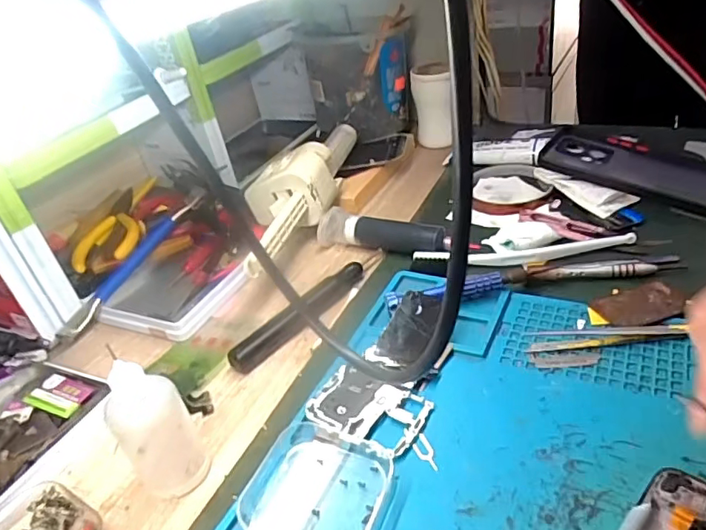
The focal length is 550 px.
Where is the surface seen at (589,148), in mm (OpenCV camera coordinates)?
(223, -110, 500)

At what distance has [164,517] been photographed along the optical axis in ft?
0.96

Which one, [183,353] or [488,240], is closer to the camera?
[183,353]

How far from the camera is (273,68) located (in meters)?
0.69

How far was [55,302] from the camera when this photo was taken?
0.42 meters

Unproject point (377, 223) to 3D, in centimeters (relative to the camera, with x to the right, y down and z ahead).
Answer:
(2.0, -3.4, 45.6)

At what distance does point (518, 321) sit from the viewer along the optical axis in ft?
1.18

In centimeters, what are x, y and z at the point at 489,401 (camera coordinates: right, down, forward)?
(7.8, 7.8, 30.9)

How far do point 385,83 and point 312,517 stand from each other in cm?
45.5

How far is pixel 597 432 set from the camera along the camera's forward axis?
279mm

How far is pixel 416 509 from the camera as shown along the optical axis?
264 mm

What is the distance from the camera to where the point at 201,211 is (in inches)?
19.53

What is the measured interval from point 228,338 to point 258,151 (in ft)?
1.10

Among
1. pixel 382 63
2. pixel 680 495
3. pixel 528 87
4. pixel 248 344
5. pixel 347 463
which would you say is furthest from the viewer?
pixel 528 87

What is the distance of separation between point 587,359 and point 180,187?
38.9 centimetres

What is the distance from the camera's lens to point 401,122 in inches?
24.40

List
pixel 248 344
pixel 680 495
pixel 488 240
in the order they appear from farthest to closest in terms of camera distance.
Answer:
pixel 488 240, pixel 248 344, pixel 680 495

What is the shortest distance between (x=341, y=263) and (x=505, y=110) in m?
0.89

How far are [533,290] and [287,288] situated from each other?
21.2 centimetres

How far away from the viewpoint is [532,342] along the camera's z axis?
33.9cm

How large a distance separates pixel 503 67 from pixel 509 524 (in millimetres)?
1079

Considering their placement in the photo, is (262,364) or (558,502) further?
(262,364)
